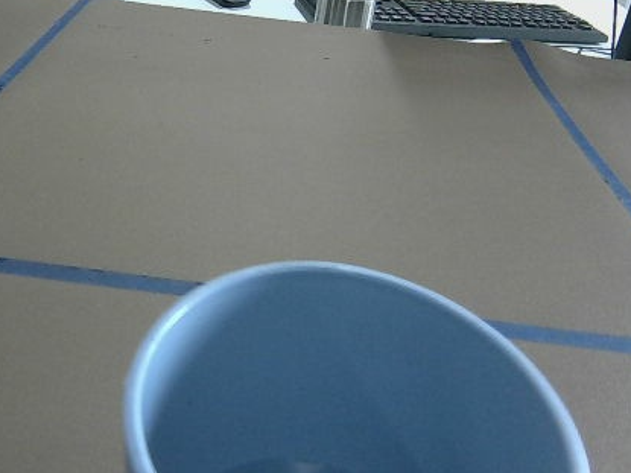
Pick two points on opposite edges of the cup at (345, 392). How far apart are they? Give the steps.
True span: about 7.8 cm
Edge pixels: (125, 392), (555, 392)
Apparent span = 555 - 125 = 430 px
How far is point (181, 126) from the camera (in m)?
0.444
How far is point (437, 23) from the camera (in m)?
0.978
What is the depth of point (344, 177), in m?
0.407
